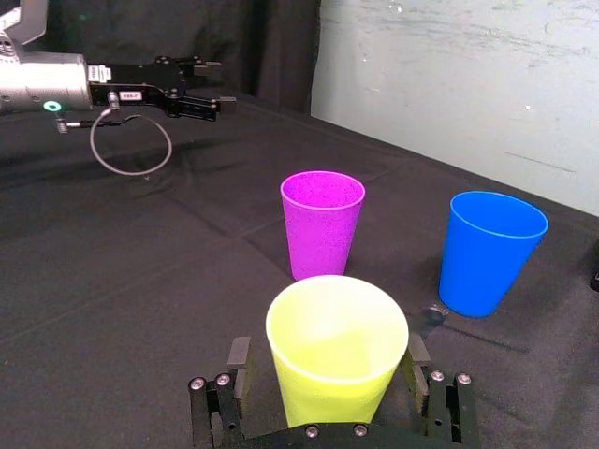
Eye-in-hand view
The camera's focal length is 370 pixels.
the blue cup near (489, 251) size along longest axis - 95 millimeters
